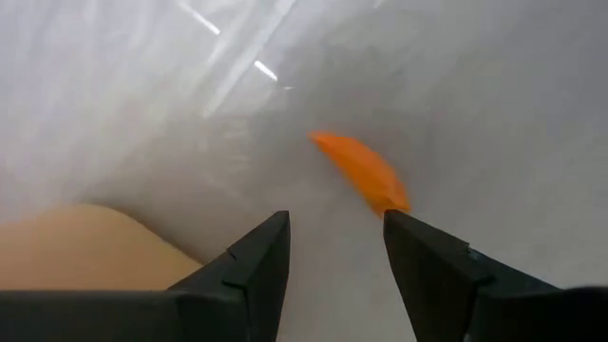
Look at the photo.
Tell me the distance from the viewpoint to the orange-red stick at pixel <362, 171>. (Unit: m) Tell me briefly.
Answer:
The distance between the lens and the orange-red stick at pixel <362, 171> is 0.131 m.
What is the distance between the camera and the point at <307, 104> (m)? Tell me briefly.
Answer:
The point at <307, 104> appears at a camera distance of 0.130 m.
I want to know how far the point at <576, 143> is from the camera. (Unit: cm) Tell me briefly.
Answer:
In this image, the depth of the point at <576, 143> is roughly 13.3 cm.
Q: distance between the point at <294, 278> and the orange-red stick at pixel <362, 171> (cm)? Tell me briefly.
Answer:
Going straight from the point at <294, 278> to the orange-red stick at pixel <362, 171> covers 6.7 cm.
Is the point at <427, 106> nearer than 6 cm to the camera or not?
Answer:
No.
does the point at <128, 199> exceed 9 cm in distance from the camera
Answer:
Yes.
